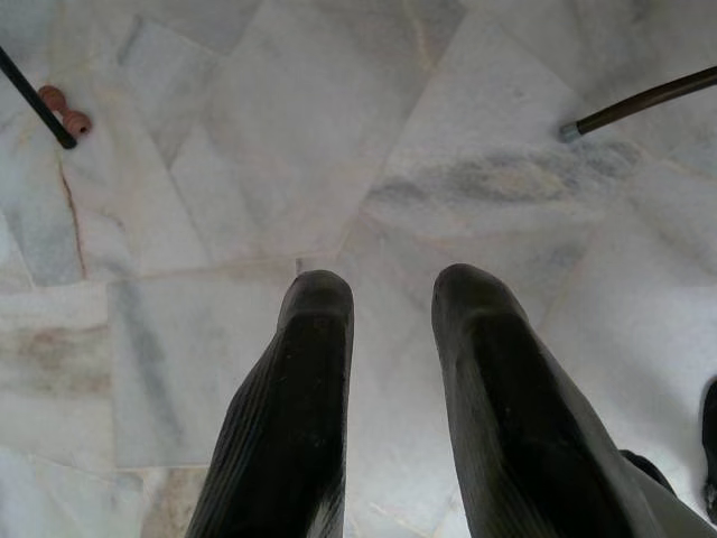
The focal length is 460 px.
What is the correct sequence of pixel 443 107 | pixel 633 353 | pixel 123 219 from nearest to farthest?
pixel 633 353
pixel 443 107
pixel 123 219

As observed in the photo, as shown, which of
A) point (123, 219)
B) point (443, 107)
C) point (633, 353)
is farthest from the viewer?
point (123, 219)

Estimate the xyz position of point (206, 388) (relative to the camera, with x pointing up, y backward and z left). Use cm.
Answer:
(-18.8, -71.8, 24.4)

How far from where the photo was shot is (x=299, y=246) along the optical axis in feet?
2.302

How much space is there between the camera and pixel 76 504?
0.750 m

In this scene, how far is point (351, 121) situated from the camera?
703 millimetres

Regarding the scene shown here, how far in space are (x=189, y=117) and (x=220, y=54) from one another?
12.2 centimetres

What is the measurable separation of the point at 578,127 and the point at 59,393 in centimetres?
91.6

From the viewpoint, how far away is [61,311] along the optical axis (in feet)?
2.581

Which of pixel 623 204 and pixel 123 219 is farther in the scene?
pixel 123 219

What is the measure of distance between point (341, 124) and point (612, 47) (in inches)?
15.92

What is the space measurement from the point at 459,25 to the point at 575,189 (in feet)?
0.996

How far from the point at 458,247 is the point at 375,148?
195 mm

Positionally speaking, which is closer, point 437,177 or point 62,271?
point 437,177

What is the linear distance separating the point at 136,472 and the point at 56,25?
82.4 cm

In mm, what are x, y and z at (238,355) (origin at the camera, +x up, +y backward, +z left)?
(-135, -710, 192)

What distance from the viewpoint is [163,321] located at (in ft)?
2.435

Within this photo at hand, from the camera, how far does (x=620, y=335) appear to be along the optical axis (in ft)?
1.994

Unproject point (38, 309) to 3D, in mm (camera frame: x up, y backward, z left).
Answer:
(-71, -796, 566)

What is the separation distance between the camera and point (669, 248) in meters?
0.607

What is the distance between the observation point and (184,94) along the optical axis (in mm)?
786

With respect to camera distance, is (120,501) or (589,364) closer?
(589,364)

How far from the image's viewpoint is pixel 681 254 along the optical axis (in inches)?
23.75
